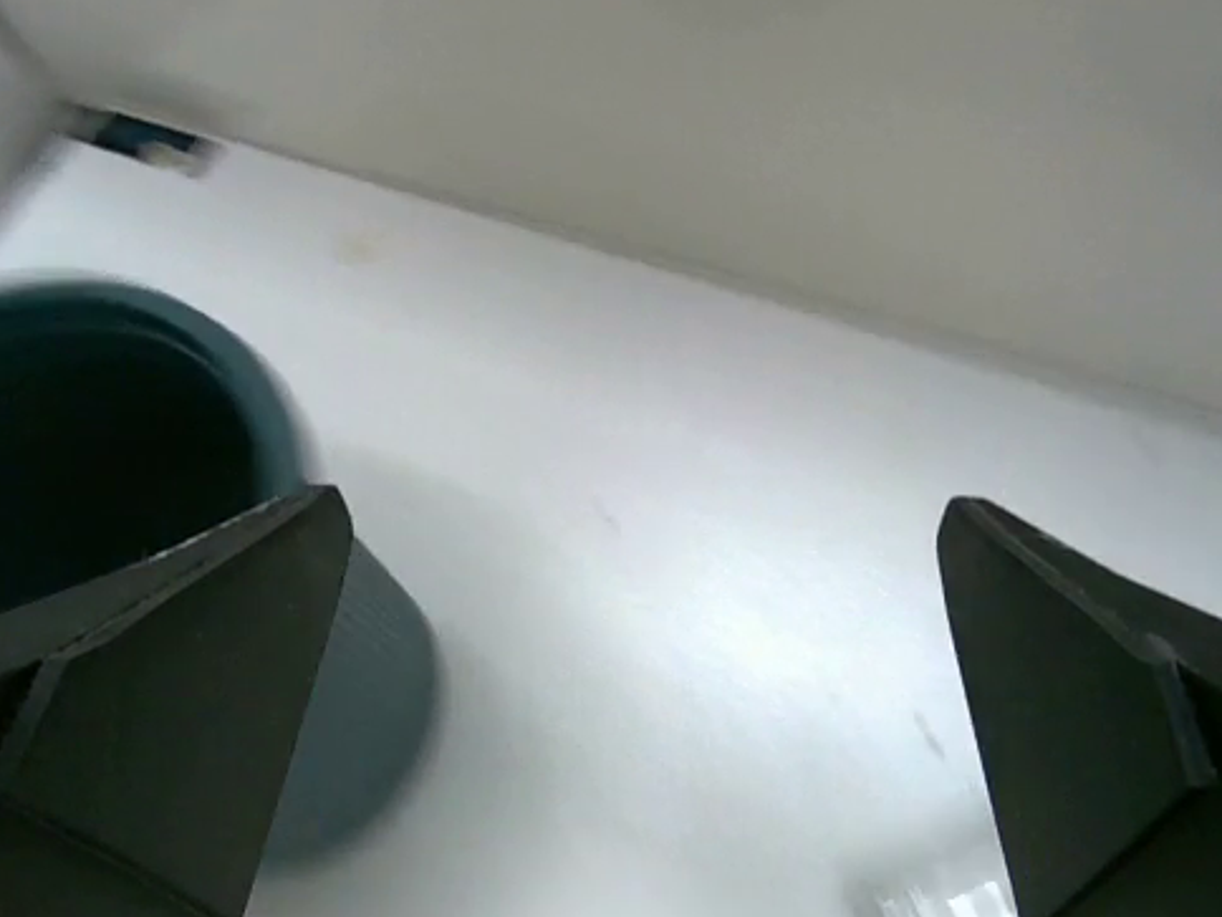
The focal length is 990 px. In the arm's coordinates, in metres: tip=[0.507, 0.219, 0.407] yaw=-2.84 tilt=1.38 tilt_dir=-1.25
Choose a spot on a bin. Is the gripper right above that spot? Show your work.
Bin: at (64, 433)
Spot straight below the gripper: (757, 808)
Error right in the picture ~ -0.296 m
Error up in the picture ~ 0.139 m
Picture right, in the arm's axes = (cos(yaw), sin(yaw)) = (cos(-2.84), sin(-2.84)) = (-0.955, -0.297)
Picture up, in the arm's axes = (-sin(yaw), cos(yaw)) = (0.297, -0.955)
Move = error right * picture right + error up * picture up = -0.296 * (-0.955, -0.297) + 0.139 * (0.297, -0.955) = (0.324, -0.045) m
Target = tip + move = (0.507, 0.219) + (0.324, -0.045) = (0.831, 0.174) m
Length of the move = sqrt(0.324**2 + (-0.045)**2) = 0.327 m
Lined up (within 0.02 m)? 0.327 >= 0.02, so no
